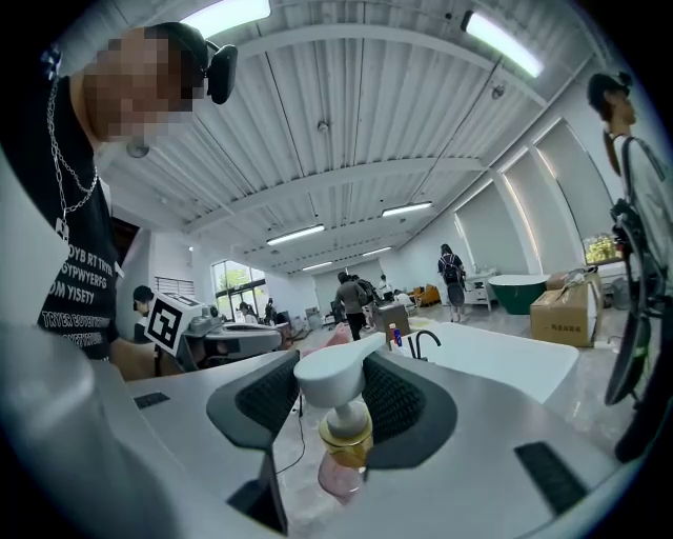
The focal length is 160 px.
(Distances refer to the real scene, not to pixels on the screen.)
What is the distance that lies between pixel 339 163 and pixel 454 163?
2.056 m

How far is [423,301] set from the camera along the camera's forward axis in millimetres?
5025

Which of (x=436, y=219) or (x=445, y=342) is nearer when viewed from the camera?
(x=445, y=342)

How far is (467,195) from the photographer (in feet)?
9.729

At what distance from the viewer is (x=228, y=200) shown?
1.942 meters

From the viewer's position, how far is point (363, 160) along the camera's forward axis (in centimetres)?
193.6

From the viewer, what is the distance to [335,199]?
2741 mm

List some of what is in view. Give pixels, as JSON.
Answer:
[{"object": "bottle", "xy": [341, 421]}]

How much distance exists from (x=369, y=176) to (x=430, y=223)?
12.515 feet

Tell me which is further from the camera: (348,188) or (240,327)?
(348,188)

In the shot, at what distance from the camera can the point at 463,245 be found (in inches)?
140.02

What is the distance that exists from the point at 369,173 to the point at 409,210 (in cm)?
151.9

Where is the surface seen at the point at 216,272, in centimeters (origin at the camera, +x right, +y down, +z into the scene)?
(-573.1, 9.4, 653.3)

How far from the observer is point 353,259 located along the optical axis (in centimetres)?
581.9

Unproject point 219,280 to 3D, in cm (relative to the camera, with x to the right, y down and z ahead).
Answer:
(-552.5, 49.4, 651.8)

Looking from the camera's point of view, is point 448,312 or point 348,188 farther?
point 448,312

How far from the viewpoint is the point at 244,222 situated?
259.3cm

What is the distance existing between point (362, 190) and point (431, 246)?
3749mm
